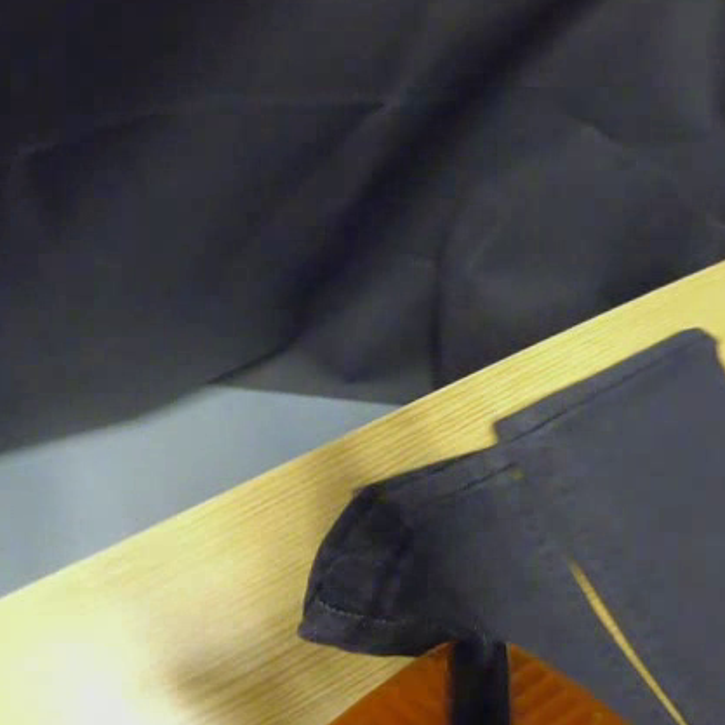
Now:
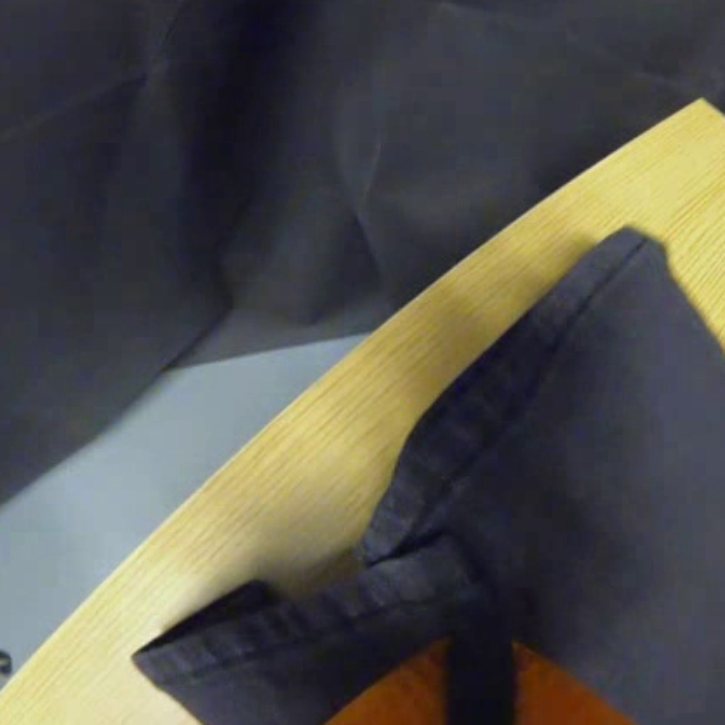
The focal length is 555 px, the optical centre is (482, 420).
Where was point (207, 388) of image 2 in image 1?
[238, 413]
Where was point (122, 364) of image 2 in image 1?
[186, 359]
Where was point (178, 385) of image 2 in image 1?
[215, 400]
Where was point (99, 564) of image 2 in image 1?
[76, 544]
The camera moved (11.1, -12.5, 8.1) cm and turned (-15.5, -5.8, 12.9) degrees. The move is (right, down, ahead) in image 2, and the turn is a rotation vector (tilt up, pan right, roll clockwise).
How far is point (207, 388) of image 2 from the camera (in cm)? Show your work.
Same point in image 1: (238, 413)
Lens distortion: too large to triangulate
Depth: about 91.9 cm
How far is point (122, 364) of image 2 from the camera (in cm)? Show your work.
Same point in image 1: (186, 359)
Lens distortion: too large to triangulate
Depth: about 69.2 cm
